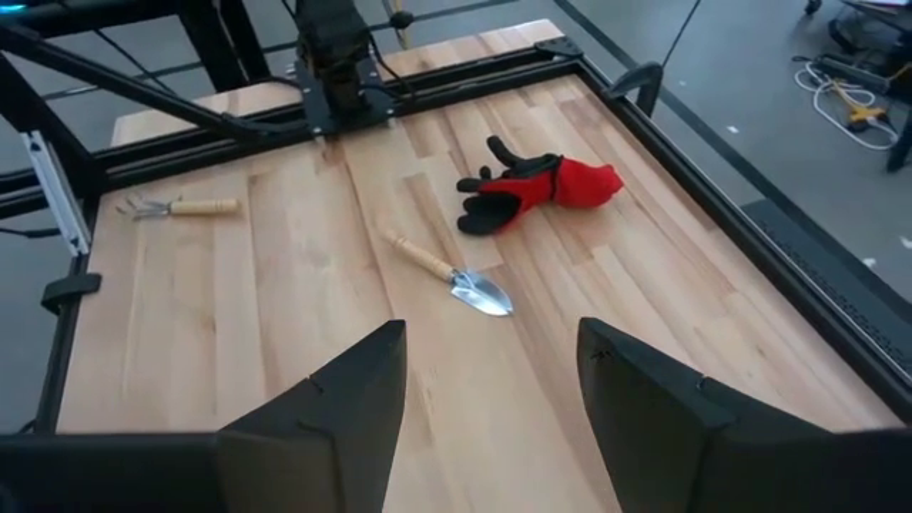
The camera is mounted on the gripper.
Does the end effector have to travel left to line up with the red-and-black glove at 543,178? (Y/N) N
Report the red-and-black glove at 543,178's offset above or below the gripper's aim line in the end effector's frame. down by 4.3 centimetres
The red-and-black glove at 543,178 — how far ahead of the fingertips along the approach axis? around 43.2 centimetres
